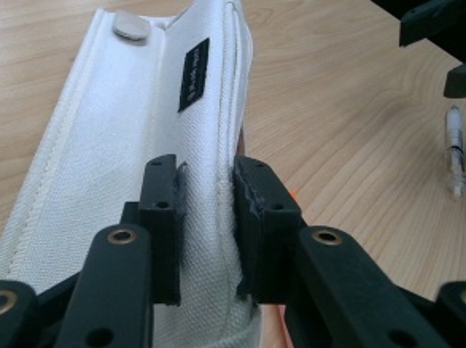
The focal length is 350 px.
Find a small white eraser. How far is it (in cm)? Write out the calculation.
Location: (129, 26)
Edge pixels: (114, 21), (149, 32)
Size in the image = √((149 - 114)² + (32 - 21)²) = 37 px
Real size ≈ 2.6 cm
Distance = focal length · real size / size in the image = 350 · 2.6 / 37 = 24.6 cm
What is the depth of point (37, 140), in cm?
18.9
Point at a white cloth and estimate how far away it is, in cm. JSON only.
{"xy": [118, 124], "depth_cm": 20.3}
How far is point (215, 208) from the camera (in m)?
0.102
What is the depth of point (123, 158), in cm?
19.1
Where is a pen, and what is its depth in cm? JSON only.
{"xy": [454, 116], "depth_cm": 34.0}
